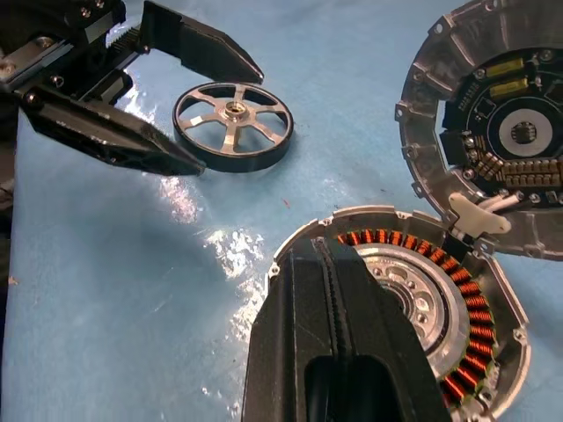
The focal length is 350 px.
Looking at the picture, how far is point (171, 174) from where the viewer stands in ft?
0.531

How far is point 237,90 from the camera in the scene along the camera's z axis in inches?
10.83

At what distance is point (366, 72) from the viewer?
35.0 centimetres

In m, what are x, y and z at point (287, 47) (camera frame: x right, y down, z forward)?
(0.012, -0.199, 0.423)

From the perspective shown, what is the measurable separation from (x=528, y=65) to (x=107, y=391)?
0.692 ft

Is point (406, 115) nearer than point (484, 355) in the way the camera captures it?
No

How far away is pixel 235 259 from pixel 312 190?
0.232 ft

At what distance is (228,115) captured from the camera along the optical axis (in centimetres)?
25.0

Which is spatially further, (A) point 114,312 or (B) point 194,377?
(A) point 114,312

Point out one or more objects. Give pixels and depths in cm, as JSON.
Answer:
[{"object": "lid", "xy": [493, 132], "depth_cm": 12.9}, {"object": "motor housing", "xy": [457, 308], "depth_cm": 13.5}, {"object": "spoked rotor", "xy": [233, 126], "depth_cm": 24.8}]

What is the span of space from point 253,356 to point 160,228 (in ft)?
0.575

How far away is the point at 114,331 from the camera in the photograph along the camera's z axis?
0.176m

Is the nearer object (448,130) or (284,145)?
(448,130)

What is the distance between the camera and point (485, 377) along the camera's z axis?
0.393 feet

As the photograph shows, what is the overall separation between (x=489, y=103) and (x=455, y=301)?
0.077 m

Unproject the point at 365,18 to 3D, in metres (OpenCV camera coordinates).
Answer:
(0.118, -0.258, 0.463)

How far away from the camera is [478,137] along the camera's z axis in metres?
0.134

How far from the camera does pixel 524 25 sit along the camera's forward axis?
0.359 ft
